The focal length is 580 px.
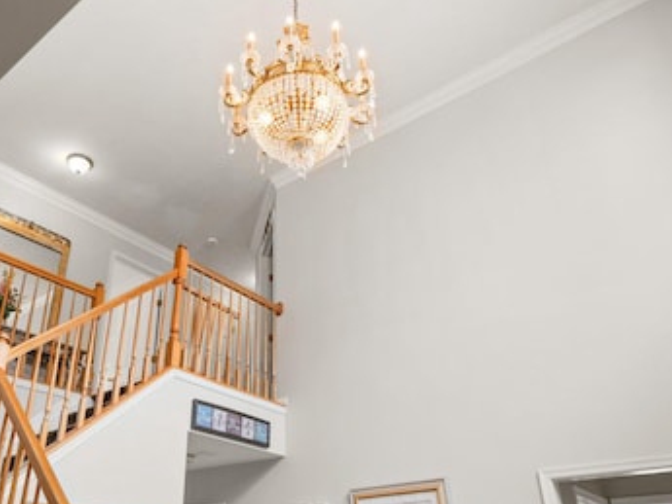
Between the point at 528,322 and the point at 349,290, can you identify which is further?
the point at 349,290

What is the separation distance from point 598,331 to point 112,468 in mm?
2985

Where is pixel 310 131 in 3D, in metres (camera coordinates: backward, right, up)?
(-3.36, -0.16, 0.68)

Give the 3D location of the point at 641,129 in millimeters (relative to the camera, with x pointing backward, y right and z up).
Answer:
(-4054, 1929, 773)

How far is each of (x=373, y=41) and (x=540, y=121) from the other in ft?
4.60

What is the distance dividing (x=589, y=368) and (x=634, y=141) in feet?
5.00

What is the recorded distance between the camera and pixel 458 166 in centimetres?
478

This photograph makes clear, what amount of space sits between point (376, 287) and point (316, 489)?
64.2 inches

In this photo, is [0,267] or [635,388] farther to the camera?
[0,267]

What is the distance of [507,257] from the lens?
420 centimetres

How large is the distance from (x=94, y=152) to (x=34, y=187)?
2.82ft

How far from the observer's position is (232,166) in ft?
19.4

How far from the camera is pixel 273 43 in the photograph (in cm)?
459

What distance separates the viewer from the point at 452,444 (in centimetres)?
383

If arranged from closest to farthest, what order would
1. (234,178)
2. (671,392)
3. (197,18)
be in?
1. (671,392)
2. (197,18)
3. (234,178)

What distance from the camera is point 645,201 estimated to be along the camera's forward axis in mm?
3841

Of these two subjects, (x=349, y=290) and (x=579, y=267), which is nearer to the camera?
(x=579, y=267)

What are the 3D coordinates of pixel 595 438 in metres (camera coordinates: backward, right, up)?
(-3.44, 1.45, -1.07)

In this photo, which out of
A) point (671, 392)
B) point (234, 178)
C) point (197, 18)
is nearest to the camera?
point (671, 392)

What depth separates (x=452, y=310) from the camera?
4243 mm

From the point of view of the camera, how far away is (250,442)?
4.18 m

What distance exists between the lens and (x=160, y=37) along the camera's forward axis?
447 centimetres

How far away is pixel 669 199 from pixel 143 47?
3821 millimetres
